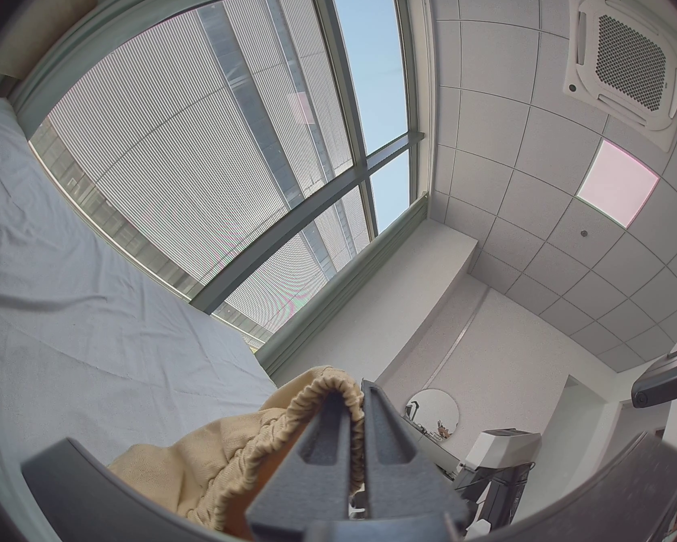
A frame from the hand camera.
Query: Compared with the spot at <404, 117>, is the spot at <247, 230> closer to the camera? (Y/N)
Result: Y
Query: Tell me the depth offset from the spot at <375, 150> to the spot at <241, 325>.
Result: About -0.9 ft
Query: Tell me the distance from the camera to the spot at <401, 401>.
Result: About 7.4 ft
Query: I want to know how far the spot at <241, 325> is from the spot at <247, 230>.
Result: About 2.4 ft
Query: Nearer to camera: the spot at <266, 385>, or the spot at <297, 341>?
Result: The spot at <266, 385>
